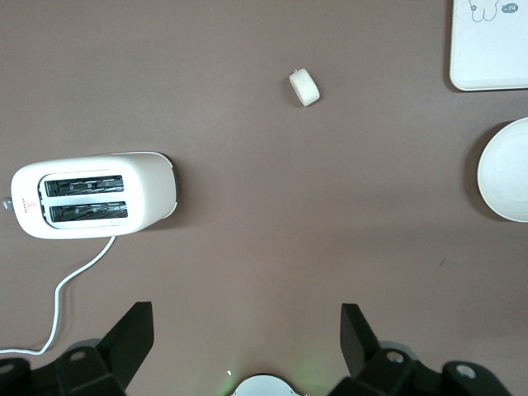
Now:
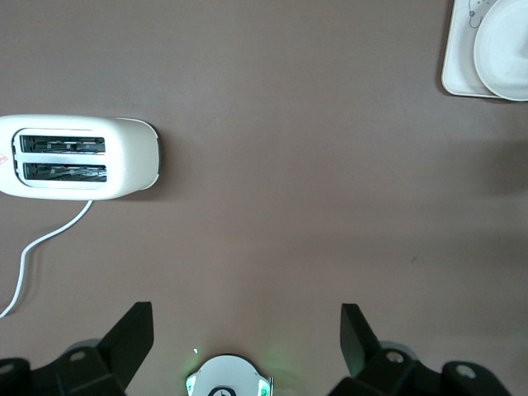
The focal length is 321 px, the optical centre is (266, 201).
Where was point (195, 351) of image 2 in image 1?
[229, 373]
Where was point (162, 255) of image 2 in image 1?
[188, 280]
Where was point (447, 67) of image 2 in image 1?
[454, 64]
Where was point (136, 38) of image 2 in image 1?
[143, 74]
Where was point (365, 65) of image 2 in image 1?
[369, 72]
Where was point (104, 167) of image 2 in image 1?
[124, 202]
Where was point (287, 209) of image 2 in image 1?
[306, 224]
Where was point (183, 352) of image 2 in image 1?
[217, 375]
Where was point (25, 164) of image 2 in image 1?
[51, 208]
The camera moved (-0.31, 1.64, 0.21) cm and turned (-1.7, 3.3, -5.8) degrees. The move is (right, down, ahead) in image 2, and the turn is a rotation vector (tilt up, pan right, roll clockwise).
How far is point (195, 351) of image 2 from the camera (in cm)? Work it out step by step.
Same point in image 1: (229, 373)
Lens distortion: small
Without the rotation = (229, 373) rotated by (1.7, -3.3, 5.8) degrees = (194, 357)
Shift in y = 357 − 351 = 6 px, too small to triangulate
Depth by eye ≈ 71.2 cm
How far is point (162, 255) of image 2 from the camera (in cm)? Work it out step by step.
Same point in image 1: (188, 280)
Lens distortion: small
Without the rotation = (188, 280) rotated by (1.7, -3.3, 5.8) degrees = (161, 262)
Shift in y = 262 − 255 = 7 px, too small to triangulate
Depth by eye ≈ 67.0 cm
